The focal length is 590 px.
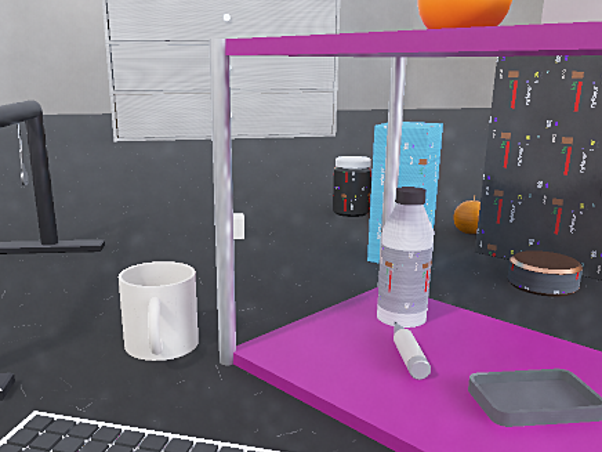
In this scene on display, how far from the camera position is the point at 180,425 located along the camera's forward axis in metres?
0.455

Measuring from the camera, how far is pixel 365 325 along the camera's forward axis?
61.6 cm

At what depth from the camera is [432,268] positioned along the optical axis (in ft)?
2.734

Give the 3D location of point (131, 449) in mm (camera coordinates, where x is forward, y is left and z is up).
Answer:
(397, 119, -157)

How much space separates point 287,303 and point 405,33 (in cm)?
40.3

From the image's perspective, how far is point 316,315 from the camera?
2.092ft

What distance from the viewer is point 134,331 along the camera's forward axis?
0.554 m

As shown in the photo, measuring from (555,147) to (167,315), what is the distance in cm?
56.4

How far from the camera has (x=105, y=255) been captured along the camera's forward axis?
2.859 feet

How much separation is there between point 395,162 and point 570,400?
319 mm

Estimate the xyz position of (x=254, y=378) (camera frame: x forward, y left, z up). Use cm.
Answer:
(52.9, 4.2, -14.0)

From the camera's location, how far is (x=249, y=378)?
52.9cm

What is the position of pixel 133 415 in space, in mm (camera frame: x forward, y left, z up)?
(466, 138, -155)

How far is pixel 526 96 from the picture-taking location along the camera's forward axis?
0.820m

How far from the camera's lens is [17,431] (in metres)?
0.413
